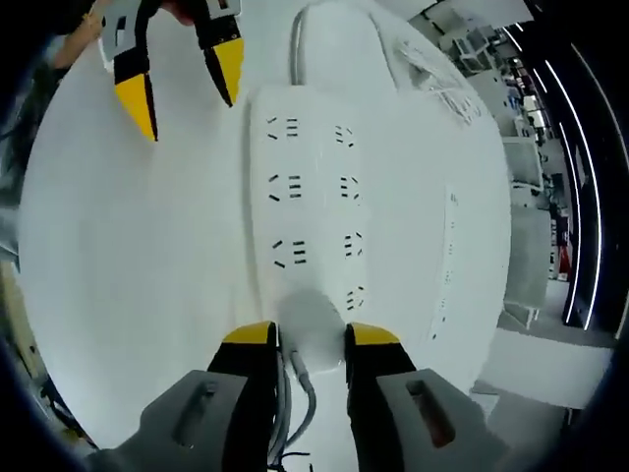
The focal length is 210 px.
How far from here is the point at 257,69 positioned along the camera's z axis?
14.8 cm

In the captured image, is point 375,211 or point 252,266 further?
point 375,211

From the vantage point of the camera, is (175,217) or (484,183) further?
(484,183)

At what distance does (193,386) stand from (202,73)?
0.736 feet

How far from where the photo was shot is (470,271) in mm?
320

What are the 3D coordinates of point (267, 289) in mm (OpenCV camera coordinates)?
(-34, 41, 150)

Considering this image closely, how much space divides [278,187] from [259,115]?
58 millimetres

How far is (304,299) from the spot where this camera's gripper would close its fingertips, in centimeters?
2.5

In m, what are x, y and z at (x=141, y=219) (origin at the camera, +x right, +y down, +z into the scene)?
(-0.133, -0.012, 0.120)

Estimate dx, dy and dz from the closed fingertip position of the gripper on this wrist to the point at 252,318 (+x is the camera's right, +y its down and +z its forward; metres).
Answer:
(-0.062, 0.014, 0.031)

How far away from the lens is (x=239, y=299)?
0.15 m

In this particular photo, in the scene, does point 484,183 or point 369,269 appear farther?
point 484,183

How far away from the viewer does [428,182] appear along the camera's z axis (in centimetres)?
24.6

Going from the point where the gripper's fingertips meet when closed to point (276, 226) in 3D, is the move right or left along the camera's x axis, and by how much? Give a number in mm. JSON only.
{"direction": "left", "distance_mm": 36}

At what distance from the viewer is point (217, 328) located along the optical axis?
0.15 metres

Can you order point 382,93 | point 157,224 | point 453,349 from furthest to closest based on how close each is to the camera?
point 453,349
point 382,93
point 157,224

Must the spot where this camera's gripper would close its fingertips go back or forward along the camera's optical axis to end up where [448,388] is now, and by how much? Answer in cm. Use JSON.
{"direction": "back", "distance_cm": 8.3}

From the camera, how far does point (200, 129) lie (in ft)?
0.44

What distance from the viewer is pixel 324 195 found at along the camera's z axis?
5.92 inches

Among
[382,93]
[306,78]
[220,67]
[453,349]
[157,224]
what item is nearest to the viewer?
[220,67]

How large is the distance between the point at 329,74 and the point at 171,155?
182mm

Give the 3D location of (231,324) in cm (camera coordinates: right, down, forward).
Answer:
(-6.8, 7.4, 15.3)

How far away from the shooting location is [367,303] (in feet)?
0.66

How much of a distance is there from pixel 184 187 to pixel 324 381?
0.760 feet

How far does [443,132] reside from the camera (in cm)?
27.2

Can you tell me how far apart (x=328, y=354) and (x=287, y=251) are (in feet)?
0.24

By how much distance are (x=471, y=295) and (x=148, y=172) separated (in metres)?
0.54
